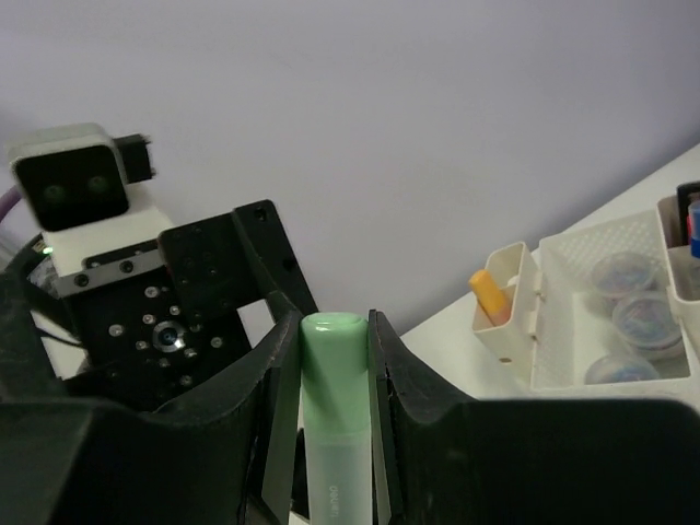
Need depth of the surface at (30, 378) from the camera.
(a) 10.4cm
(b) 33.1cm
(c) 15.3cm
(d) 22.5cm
c
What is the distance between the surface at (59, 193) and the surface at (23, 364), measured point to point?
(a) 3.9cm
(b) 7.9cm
b
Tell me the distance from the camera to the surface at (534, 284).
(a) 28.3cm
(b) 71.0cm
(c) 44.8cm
c
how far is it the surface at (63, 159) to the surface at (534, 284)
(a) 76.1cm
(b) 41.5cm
b
